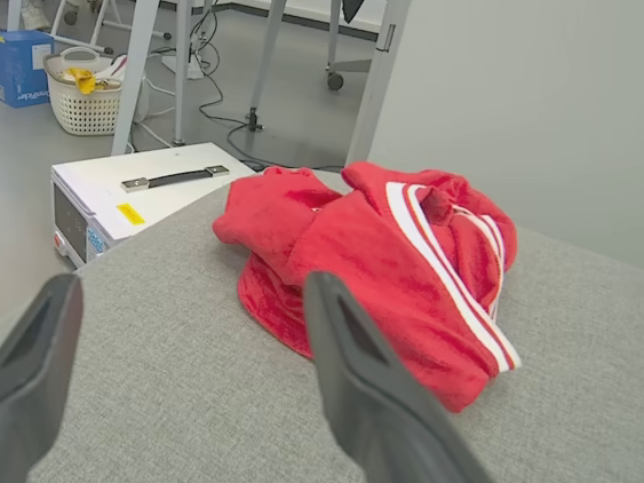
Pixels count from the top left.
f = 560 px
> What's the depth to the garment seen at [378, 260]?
28.6 centimeters
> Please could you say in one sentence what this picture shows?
The picture shows a gripper's dark fingers in front of a crumpled red fabric item with white stripes, with a white device and a basket in the background.
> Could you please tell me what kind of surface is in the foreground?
A grey, fabric-like surface
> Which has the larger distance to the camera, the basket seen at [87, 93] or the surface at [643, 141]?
the basket seen at [87, 93]
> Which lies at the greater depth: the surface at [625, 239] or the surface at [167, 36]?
the surface at [167, 36]
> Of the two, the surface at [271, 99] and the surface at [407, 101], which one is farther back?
the surface at [271, 99]
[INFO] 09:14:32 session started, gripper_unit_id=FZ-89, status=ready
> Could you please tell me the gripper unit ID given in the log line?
FZ-89
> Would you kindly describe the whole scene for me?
A crumpled red garment or cloth with white stripes lies on a grey, fabric-like surface, with dark gripper fingers reaching in from the bottom of the view. Beyond it are a white box-shaped device with a black handle, a light-coloured basket holding some items, and a blue box. Metal legs and loose cables can be seen on the grey floor in the background.
